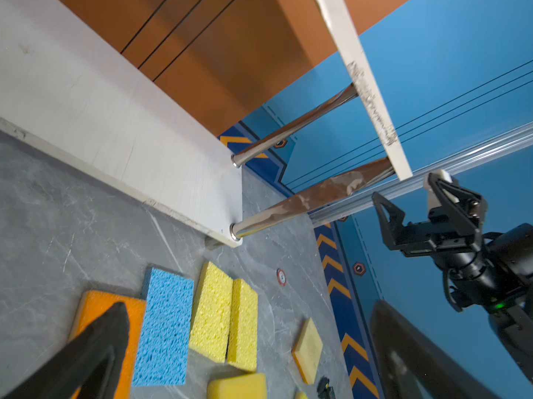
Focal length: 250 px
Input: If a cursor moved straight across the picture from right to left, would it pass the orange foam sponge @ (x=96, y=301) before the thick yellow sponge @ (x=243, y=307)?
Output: no
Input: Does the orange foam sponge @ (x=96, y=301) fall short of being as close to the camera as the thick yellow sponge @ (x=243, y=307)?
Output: no
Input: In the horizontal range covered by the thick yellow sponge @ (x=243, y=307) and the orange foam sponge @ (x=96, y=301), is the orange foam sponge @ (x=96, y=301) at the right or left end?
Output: left
